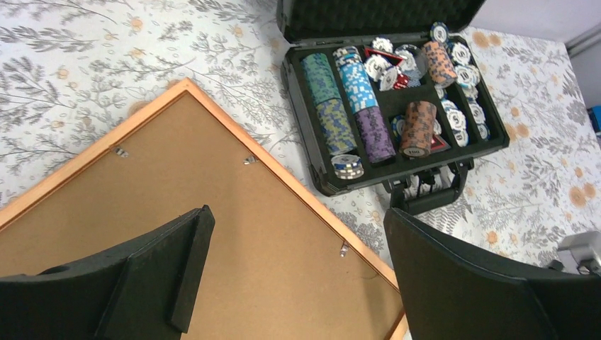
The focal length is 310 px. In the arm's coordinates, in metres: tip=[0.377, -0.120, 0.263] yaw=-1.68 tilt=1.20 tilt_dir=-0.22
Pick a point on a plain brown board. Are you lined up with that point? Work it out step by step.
Plain brown board: at (282, 290)
Spot straight below the gripper: (242, 247)
Offset right in the image ≈ 0.051 m
Offset up in the image ≈ -0.050 m
Image right, in the arm's axes = (cos(yaw), sin(yaw)) = (cos(-1.68), sin(-1.68)) = (-0.109, -0.994)
Image up, in the arm's axes = (-sin(yaw), cos(yaw)) = (0.994, -0.109)
Move = offset right × image right + offset up × image up = 0.051 × (-0.109, -0.994) + (-0.050) × (0.994, -0.109) = (-0.055, -0.045) m
Target = tip + move = (0.377, -0.120) + (-0.055, -0.045) = (0.322, -0.165) m
Length of the move = √((-0.055)² + (-0.045)²) = 0.071 m
Lined up (within 0.02 m)? 0.071 ≥ 0.02, so no
